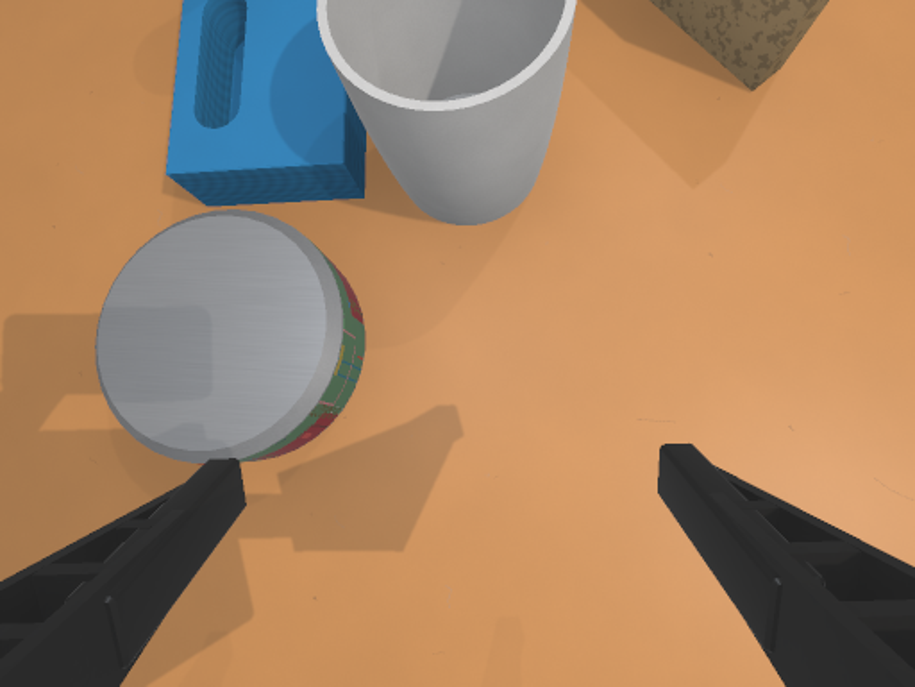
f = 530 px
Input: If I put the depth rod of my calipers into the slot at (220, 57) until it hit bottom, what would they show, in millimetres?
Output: 23
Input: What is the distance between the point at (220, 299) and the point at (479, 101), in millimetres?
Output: 103
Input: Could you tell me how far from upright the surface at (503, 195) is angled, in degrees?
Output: 5
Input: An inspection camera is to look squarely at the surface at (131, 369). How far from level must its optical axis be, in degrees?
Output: 90
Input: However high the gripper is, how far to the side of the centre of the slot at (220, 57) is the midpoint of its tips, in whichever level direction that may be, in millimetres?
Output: 174
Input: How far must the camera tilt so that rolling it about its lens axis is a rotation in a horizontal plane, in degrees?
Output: 12
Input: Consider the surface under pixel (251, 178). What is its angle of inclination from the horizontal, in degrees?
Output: 89
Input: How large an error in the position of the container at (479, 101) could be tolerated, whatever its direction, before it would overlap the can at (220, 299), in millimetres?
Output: 36
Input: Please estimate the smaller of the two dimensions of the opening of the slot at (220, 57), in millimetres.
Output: 18
